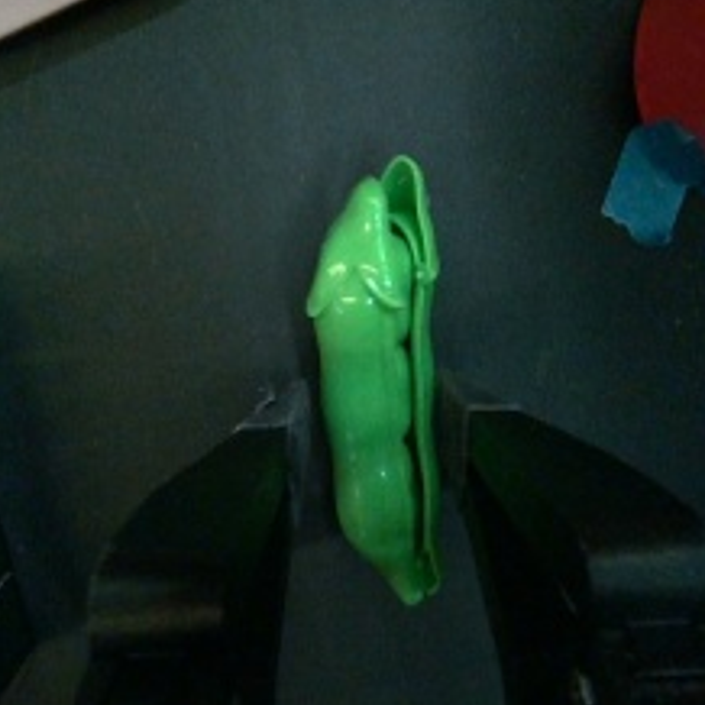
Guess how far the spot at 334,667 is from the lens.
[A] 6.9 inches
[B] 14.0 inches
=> [A]
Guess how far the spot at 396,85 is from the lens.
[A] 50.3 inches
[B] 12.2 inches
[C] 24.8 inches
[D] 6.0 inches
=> [D]
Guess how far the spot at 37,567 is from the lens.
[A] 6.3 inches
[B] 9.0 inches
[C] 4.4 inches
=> [A]
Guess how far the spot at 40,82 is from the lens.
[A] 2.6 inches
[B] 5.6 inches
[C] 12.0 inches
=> [B]
